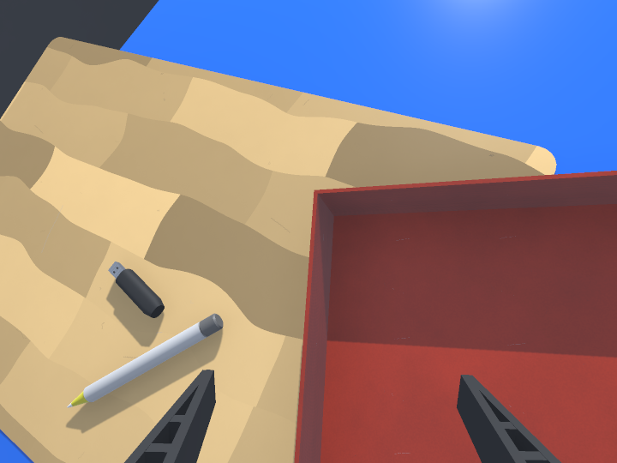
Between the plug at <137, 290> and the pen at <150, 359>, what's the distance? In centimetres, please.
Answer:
about 4.7 cm
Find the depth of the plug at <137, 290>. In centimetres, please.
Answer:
about 26.9 cm
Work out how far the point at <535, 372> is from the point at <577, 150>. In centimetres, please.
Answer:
about 12.2 cm
